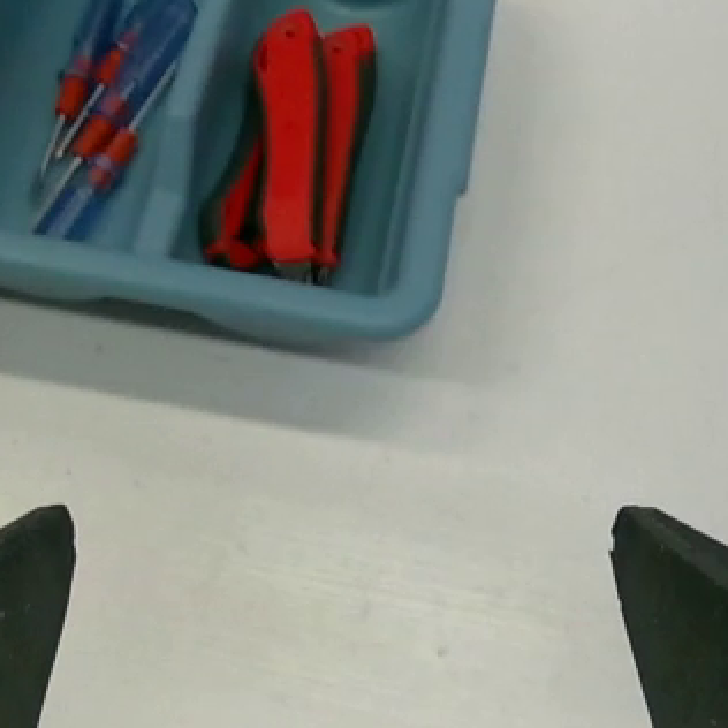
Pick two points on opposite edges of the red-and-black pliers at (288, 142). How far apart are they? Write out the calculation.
Physical size ~ 6.5 cm
Opposite edges: (240, 133), (357, 157)
Apparent size = sqrt((357 - 240)**2 + (157 - 133)**2) = 119 px
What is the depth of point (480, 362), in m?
0.473
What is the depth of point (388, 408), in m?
0.460
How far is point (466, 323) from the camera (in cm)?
48.2
